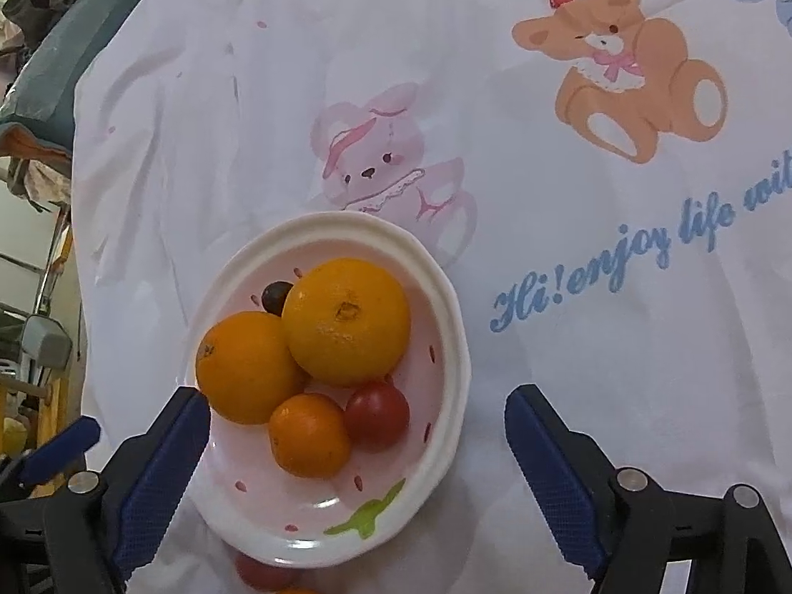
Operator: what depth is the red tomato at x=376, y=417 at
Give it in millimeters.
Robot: Its depth is about 192mm.
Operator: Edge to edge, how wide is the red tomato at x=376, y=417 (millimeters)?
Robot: The red tomato at x=376, y=417: about 32mm.
